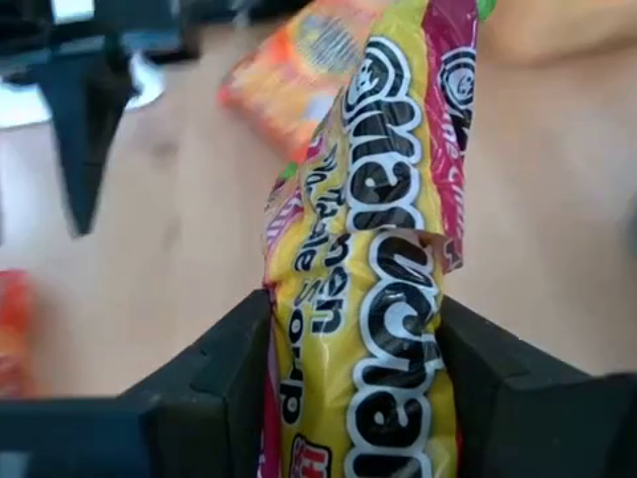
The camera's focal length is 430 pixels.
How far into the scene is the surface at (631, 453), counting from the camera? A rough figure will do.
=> Looking through the camera, the surface at (631, 453) is about 4 cm away.
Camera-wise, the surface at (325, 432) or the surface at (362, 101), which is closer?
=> In the depth comparison of the surface at (325, 432) and the surface at (362, 101), the closer one is the surface at (325, 432).
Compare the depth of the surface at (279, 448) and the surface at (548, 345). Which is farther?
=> Between the surface at (279, 448) and the surface at (548, 345), the greater distance from the camera belongs to the surface at (548, 345).
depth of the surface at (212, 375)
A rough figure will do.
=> Looking through the camera, the surface at (212, 375) is about 6 cm away.
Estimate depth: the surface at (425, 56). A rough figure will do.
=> The distance between the camera and the surface at (425, 56) comes out to 10 cm.
